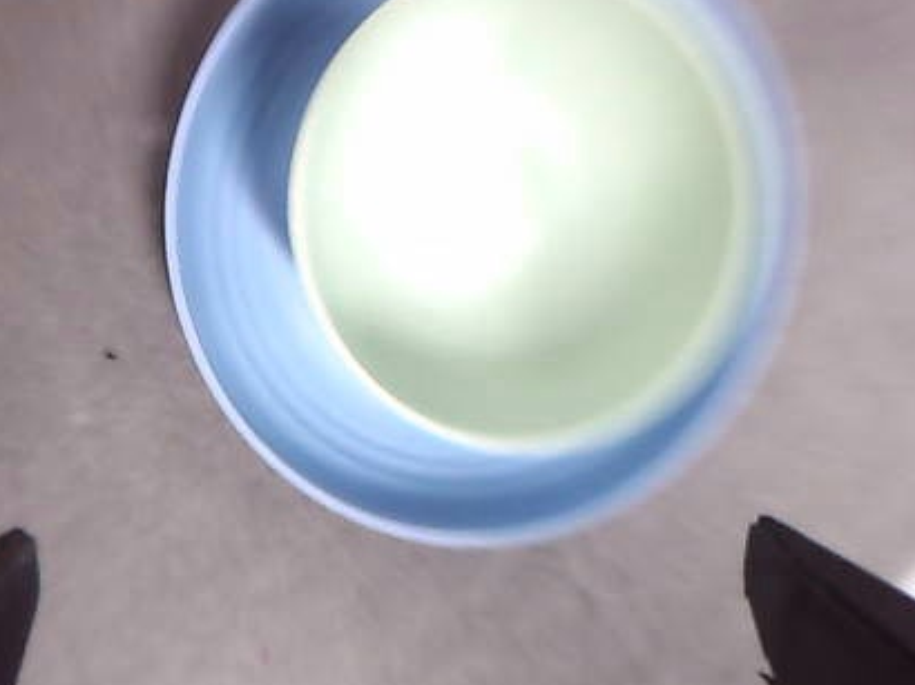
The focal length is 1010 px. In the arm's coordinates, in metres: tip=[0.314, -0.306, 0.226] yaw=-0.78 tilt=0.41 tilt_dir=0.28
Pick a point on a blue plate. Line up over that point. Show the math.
Blue plate: at (322, 429)
Going straight down, the gripper lands at: (273, 404)
Gap right in the picture ≈ 0.016 m
Gap up in the picture ≈ -0.009 m
Picture right, in the arm's axes = (cos(yaw), sin(yaw)) = (cos(-0.78), sin(-0.78)) = (0.711, -0.703)
Picture up, in the arm's axes = (-sin(yaw), cos(yaw)) = (0.703, 0.711)
Move = gap right × picture right + gap up × picture up = 0.016 × (0.711, -0.703) + (-0.009) × (0.703, 0.711) = (0.005, -0.018) m
Target = tip + move = (0.314, -0.306) + (0.005, -0.018) = (0.319, -0.324) m
Distance to move = √(0.005² + (-0.018)²) = 0.019 m
Lined up before the move (within 0.02 m)? 0.019 < 0.02, so yes
